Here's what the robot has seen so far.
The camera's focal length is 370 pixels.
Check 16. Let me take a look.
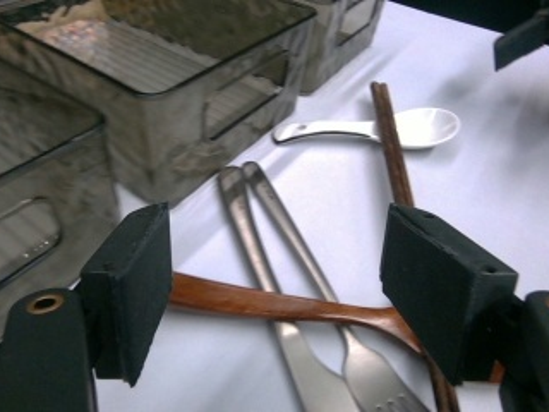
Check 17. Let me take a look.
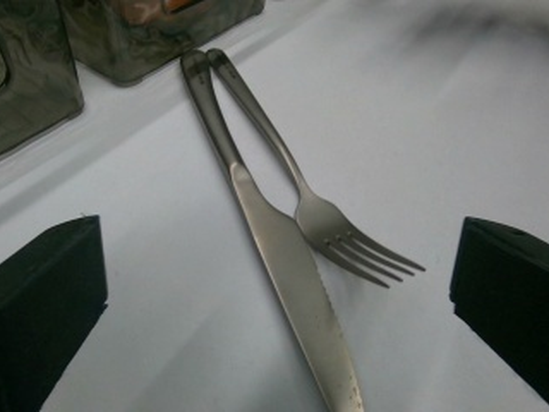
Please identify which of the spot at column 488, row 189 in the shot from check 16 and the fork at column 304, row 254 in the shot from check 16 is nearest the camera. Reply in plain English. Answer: From the camera's viewpoint, the closer of the spot at column 488, row 189 in the shot from check 16 and the fork at column 304, row 254 in the shot from check 16 is the fork at column 304, row 254 in the shot from check 16.
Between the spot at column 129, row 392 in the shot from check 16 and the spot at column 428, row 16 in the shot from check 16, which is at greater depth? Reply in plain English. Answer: Looking at the spot at column 129, row 392 in the shot from check 16 and the spot at column 428, row 16 in the shot from check 16, the one further back is the spot at column 428, row 16 in the shot from check 16.
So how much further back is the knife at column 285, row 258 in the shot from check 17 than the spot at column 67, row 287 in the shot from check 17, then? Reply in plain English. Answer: The knife at column 285, row 258 in the shot from check 17 sits deeper in the scene than the spot at column 67, row 287 in the shot from check 17, by 8.3 cm.
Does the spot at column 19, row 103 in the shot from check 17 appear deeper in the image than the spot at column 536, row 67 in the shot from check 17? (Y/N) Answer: N
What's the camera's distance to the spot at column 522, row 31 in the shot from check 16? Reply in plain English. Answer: The estimated depth of the spot at column 522, row 31 in the shot from check 16 from the camera is 29.8 cm.
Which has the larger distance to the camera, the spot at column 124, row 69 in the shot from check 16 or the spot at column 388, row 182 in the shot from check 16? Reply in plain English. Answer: Between the spot at column 124, row 69 in the shot from check 16 and the spot at column 388, row 182 in the shot from check 16, the greater distance from the camera belongs to the spot at column 124, row 69 in the shot from check 16.
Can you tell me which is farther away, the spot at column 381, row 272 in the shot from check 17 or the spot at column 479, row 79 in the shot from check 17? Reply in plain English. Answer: Of the spot at column 381, row 272 in the shot from check 17 and the spot at column 479, row 79 in the shot from check 17, the one farther from the camera is the spot at column 479, row 79 in the shot from check 17.
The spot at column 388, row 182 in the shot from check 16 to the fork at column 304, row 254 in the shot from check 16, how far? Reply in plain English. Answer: The fork at column 304, row 254 in the shot from check 16 lies at a distance from the spot at column 388, row 182 in the shot from check 16 of about 9.3 cm.
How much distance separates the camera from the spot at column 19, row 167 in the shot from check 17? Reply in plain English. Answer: The distance between the lens and the spot at column 19, row 167 in the shot from check 17 is 16.5 cm.
